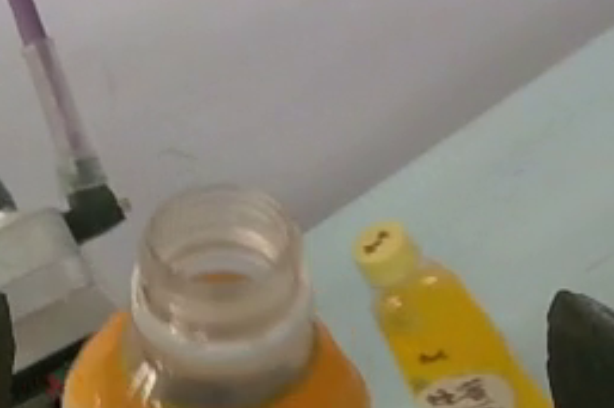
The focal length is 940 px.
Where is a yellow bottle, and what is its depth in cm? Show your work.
Pixel: (471, 394)
Edges: (415, 400), (508, 342)
Apparent size = √((508 − 415)² + (400 − 342)²) = 110 px
True size ≈ 5.8 cm
Distance from the camera = focal length × true size ÷ apparent size = 940 × 5.8 ÷ 110 = 49.6 cm
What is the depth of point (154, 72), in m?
0.840
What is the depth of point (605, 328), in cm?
12.2
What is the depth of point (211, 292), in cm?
14.8
